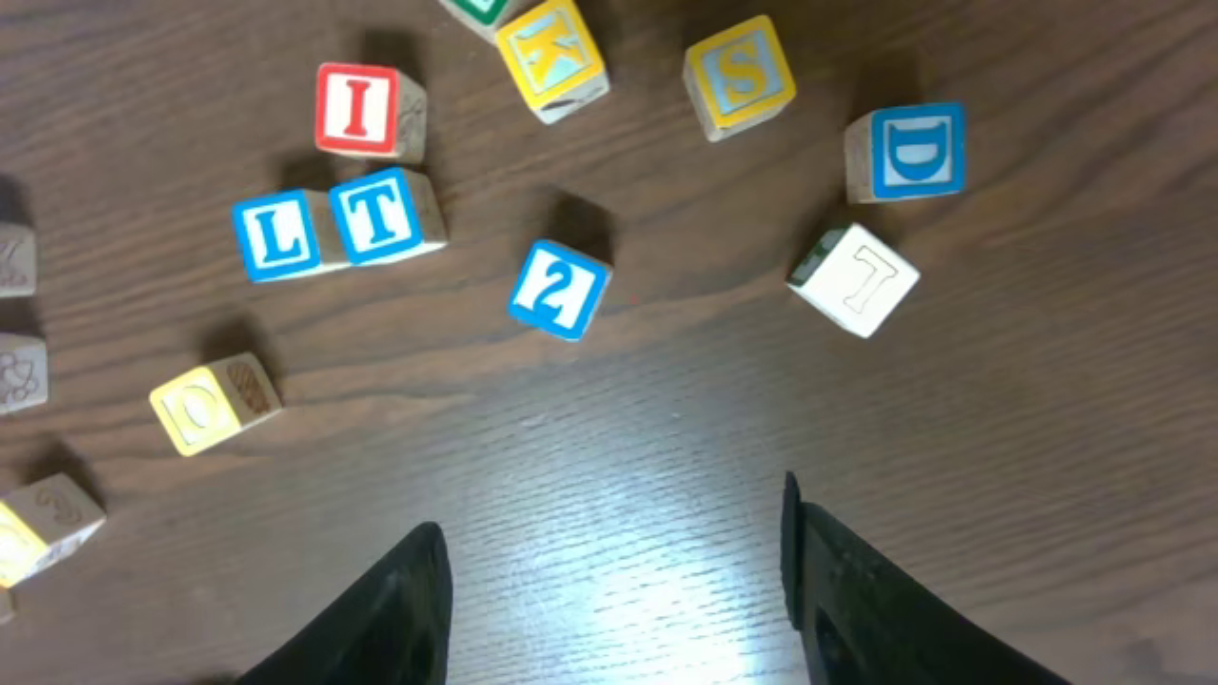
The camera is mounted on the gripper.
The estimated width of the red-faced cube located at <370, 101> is 4 centimeters.
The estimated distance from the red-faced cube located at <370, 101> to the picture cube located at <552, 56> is 7 centimeters.
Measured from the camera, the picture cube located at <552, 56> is 22 centimeters away.
